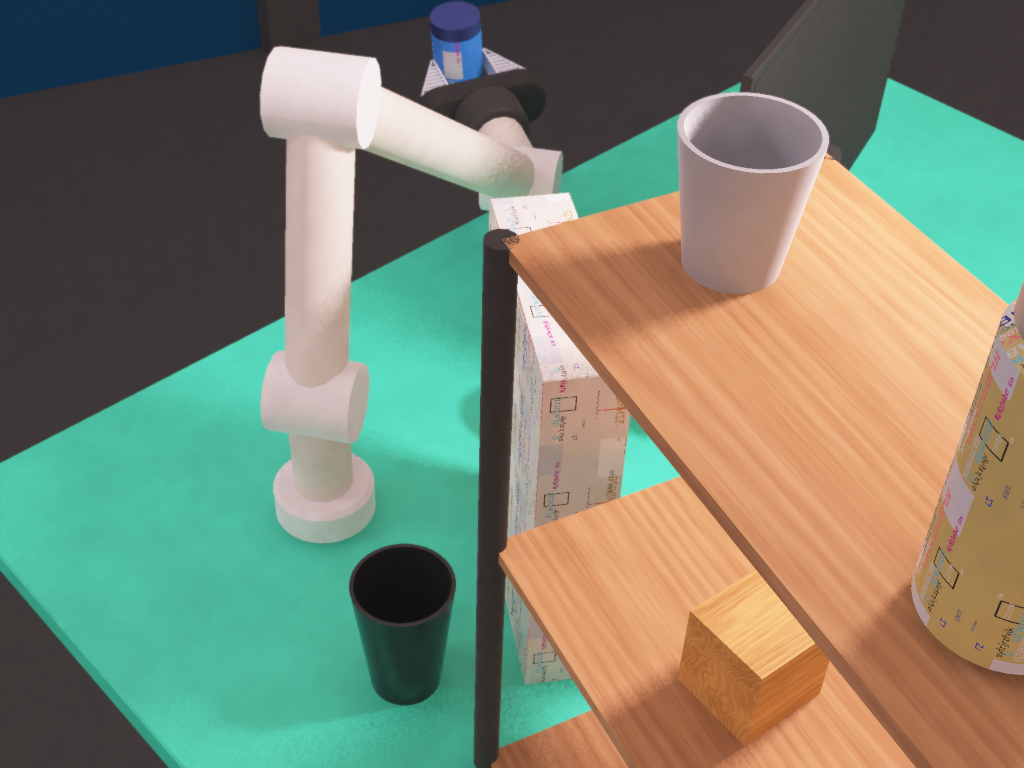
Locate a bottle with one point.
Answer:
(457, 41)

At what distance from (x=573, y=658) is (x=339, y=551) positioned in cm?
40.6

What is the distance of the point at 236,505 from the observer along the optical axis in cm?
118.1

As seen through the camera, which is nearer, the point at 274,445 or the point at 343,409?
the point at 343,409

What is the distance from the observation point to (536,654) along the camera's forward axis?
3.376 feet

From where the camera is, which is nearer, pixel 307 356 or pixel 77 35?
pixel 307 356

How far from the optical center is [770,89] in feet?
3.40

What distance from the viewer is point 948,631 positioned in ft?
1.64

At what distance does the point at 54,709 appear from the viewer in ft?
6.93

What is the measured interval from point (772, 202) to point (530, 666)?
1.710 feet

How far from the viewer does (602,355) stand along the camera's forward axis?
627 millimetres

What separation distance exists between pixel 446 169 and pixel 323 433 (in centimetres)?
24.6

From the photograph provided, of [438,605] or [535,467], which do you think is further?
[438,605]

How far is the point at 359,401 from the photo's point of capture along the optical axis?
109.2 centimetres

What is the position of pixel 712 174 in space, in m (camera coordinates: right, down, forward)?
(0.089, -0.093, 0.615)

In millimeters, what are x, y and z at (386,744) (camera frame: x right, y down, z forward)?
(-92, 264, 1011)

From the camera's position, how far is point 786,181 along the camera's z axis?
2.007ft

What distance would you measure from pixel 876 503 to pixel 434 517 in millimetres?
654
